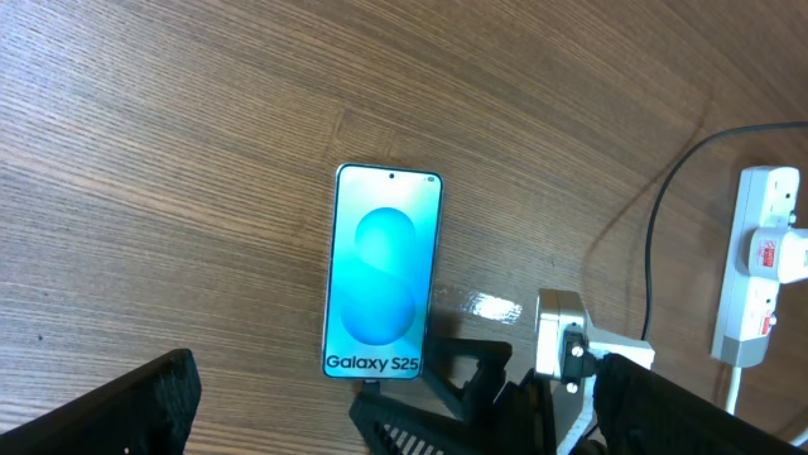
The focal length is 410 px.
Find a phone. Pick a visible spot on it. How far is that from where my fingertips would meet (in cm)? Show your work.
Where the fingertips would meet: at (400, 373), depth ≈ 9.5 cm
Phone: at (388, 200), depth ≈ 26.5 cm
Forward = object depth − fingertip depth = 26.5 − 9.5 = 17.0 cm
Right of the fingertips ≈ -1.0 cm
Down from the fingertips ≈ -5.2 cm
Straight-line distance = √(forward² + right² + down²) = √(17.0² + (-1.0)² + (-5.2)²) = 17.8 cm
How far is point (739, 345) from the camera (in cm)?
41.2
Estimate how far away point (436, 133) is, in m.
0.29
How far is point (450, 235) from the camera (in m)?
0.30
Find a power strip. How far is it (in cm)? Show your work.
Location: (770, 183)
Edges: (738, 365), (773, 167)
Apparent span = √((773 − 738)² + (365 − 167)²) = 201 px
Physical span ≈ 20.1 cm
Distance from the camera = focal length × physical span / apparent span = 410 × 20.1 / 201 = 41.0 cm
